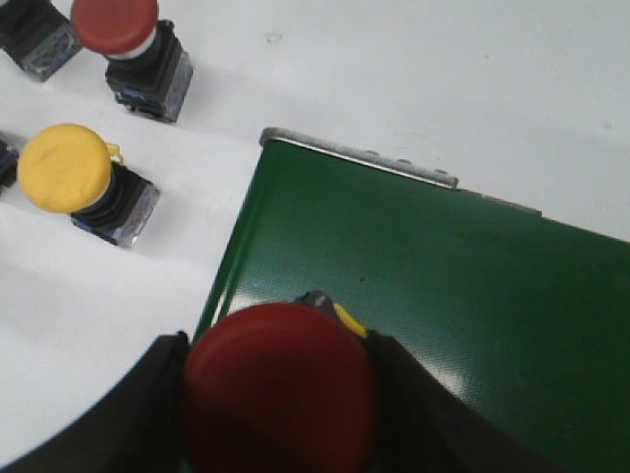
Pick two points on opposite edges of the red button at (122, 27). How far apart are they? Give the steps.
Physical size ≈ 3.4 cm
Edge pixels: (73, 27), (154, 27)
Size in pixels = 154 − 73 = 81 px
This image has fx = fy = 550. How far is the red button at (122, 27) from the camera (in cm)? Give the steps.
Depth = focal length × physical size / size in pixels = 550 × 3.4 / 81 = 23.1 cm
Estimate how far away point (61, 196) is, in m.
0.224
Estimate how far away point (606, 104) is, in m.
0.290
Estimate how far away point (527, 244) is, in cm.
21.0
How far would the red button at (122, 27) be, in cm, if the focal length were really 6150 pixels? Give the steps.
Depth = focal length × physical size / size in pixels = 6150 × 3.4 / 81 = 258.1 cm
